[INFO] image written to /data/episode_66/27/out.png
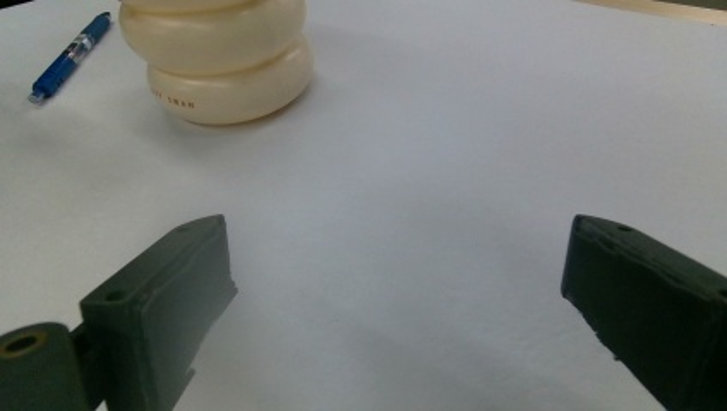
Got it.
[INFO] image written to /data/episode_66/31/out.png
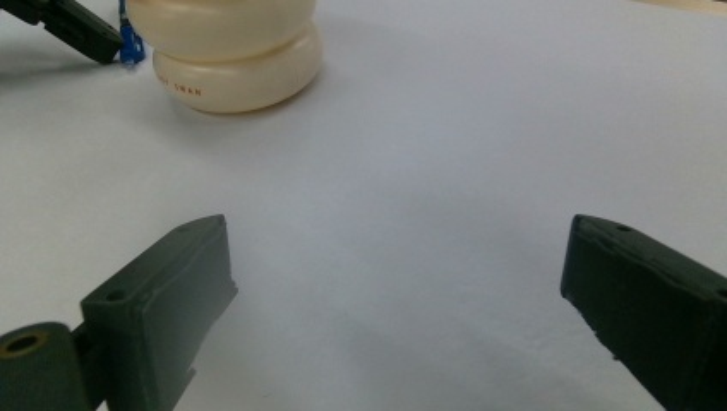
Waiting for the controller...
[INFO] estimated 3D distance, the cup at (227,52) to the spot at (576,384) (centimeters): 20.3
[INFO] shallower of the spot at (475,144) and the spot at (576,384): spot at (576,384)
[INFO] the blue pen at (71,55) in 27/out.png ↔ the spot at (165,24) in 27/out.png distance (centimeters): 17.0
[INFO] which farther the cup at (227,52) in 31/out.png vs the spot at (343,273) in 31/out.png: cup at (227,52) in 31/out.png
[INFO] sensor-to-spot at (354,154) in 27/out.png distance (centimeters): 20.1
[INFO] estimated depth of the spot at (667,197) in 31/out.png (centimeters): 16.3
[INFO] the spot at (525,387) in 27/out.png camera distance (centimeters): 11.8
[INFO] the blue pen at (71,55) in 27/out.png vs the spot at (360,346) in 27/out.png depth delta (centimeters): 15.4
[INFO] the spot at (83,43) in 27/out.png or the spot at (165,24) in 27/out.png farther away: spot at (83,43) in 27/out.png
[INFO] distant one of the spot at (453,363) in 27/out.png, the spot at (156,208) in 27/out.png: spot at (156,208) in 27/out.png
